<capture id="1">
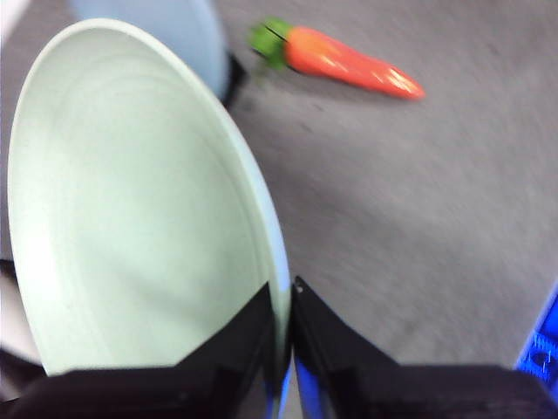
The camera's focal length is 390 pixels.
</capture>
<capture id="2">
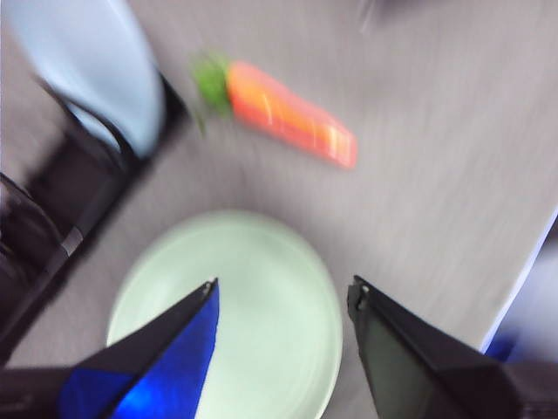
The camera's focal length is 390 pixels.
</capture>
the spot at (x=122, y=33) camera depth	320 mm
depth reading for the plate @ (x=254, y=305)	339 mm
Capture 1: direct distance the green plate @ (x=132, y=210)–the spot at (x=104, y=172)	24 mm
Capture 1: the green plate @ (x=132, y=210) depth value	188 mm
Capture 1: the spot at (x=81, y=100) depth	180 mm
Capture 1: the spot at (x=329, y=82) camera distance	407 mm
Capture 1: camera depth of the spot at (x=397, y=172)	362 mm
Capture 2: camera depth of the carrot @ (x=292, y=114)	389 mm
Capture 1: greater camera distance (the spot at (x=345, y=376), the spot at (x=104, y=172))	the spot at (x=104, y=172)
